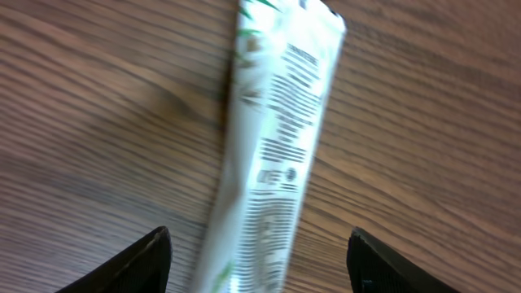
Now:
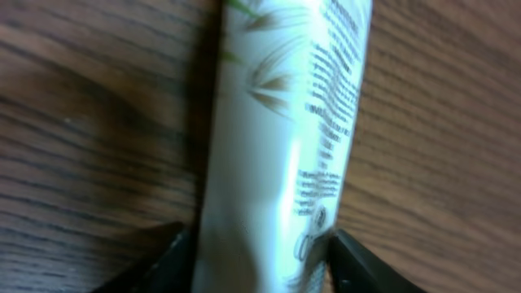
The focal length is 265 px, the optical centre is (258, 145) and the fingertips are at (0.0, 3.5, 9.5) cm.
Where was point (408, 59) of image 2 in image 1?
[377, 75]
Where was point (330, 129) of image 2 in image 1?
[291, 119]
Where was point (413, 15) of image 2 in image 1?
[381, 44]
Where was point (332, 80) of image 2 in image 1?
[289, 92]
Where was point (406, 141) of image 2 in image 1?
[376, 136]
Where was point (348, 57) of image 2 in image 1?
[307, 79]
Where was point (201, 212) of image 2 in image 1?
[224, 172]
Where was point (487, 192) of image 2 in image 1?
[459, 184]
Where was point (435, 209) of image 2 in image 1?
[406, 192]
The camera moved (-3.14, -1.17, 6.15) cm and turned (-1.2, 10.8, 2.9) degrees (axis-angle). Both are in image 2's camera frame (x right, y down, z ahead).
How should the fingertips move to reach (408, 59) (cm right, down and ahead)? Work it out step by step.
Match in image 1: (377, 75)
Lens distortion: small
Without the rotation = (377, 75) rotated by (1.2, -10.8, -2.9) degrees = (318, 69)
Disparity in x = 318 - 408 = -90 px
Pixels from centre = 318 - 258 = 60 px
Depth = (focal length * move right - pixels from centre * move ahead) / disparity = (265 * (-3.14) - 60 * 6.15) / (-90) = (-832.1 - 369) / (-90) = -1201.1 / (-90) = 13.3 cm
Right of the camera = (x - centre x) * depth / focal length = (408 - 258) * 13.3 / 265 = 7.5 cm
Down from the camera = (y - centre y) * depth / focal length = (59 - 145) * 13.3 / 265 = -4.3 cm
From the fingertips = (right, down, depth) - fingertips = (7.5, -4.3, 13.3) - (0.0, 3.5, 9.5) = (7.5, -7.8, 3.8) cm
Between the fingers? no
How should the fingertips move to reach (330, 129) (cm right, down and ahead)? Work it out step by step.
Match in image 1: (291, 119)
Lens distortion: small
Without the rotation = (291, 119) rotated by (1.2, -10.8, -2.9) degrees = (239, 113)
Disparity in x = 239 - 330 = -91 px
Pixels from centre = 239 - 258 = -19 px
Depth = (focal length * move right - pixels from centre * move ahead) / disparity = (265 * (-3.14) - (-19) * 6.15) / (-91) = (-832.1 - (-116.85)) / (-91) = -715.25 / (-91) = 7.9 cm
Right of the camera = (x - centre x) * depth / focal length = (330 - 258) * 7.9 / 265 = 2.1 cm
Down from the camera = (y - centre y) * depth / focal length = (129 - 145) * 7.9 / 265 = -0.5 cm
From the fingertips = (right, down, depth) - fingertips = (2.1, -0.5, 7.9) - (0.0, 3.5, 9.5) = (2.1, -4.0, -1.6) cm
Between the fingers? no
